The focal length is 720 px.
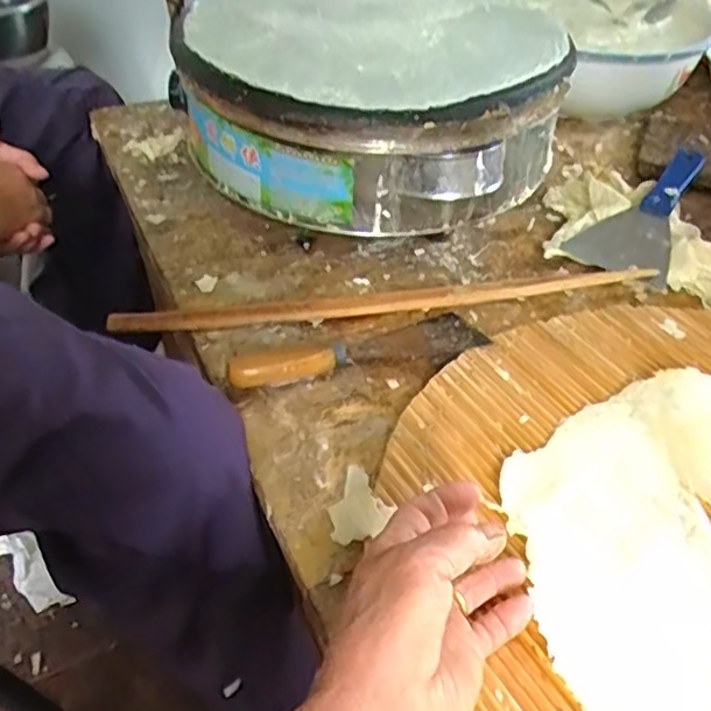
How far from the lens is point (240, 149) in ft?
2.068

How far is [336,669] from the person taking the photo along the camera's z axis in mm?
287

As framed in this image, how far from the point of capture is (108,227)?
920 millimetres

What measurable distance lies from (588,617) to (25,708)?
542mm

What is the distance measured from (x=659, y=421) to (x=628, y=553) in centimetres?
11.5

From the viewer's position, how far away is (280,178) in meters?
0.624

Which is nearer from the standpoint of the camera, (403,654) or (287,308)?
(403,654)

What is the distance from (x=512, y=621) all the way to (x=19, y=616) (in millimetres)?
788

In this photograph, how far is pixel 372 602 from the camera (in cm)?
30.1

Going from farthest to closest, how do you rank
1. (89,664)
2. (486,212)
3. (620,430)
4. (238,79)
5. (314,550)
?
(89,664) > (486,212) > (238,79) > (620,430) > (314,550)

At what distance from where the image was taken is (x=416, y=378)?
55.8 centimetres

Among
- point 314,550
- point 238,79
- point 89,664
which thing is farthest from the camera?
point 89,664

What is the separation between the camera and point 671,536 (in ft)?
1.421

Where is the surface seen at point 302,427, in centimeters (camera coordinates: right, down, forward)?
(-3.8, 5.2, 51.6)

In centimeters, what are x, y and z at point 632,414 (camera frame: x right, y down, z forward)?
(19.6, 4.2, 50.7)

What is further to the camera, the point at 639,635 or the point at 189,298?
the point at 189,298

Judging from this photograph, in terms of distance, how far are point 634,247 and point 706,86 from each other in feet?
1.599

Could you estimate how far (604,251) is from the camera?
66.0 cm

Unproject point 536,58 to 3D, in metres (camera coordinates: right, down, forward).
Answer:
(0.162, -0.265, 0.642)

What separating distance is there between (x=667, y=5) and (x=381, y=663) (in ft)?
2.947

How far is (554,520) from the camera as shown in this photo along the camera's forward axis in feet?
1.416

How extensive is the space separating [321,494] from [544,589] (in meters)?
0.152

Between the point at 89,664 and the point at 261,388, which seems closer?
the point at 261,388
